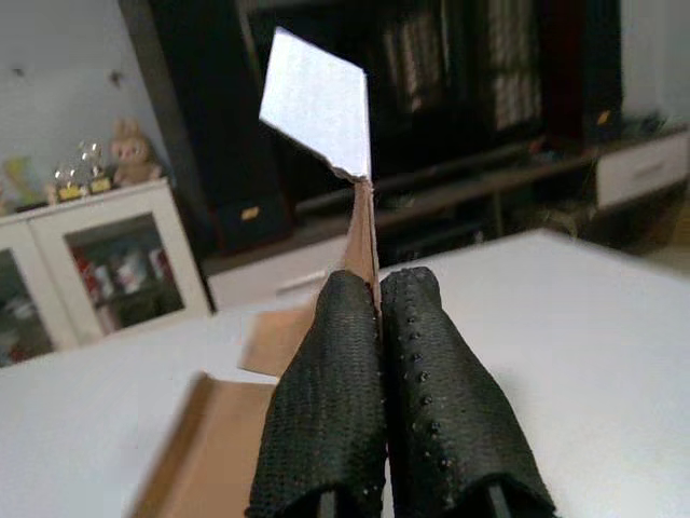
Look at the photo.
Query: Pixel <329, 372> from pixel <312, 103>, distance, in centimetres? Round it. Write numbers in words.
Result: Nine centimetres.
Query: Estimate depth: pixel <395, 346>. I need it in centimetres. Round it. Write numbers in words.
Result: Seven centimetres.
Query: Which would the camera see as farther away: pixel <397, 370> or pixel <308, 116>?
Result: Pixel <308, 116>.
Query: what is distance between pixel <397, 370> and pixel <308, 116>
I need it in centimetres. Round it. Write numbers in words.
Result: Eight centimetres.
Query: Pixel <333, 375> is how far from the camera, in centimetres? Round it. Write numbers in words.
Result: Six centimetres.
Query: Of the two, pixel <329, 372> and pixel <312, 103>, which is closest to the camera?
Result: Pixel <329, 372>.
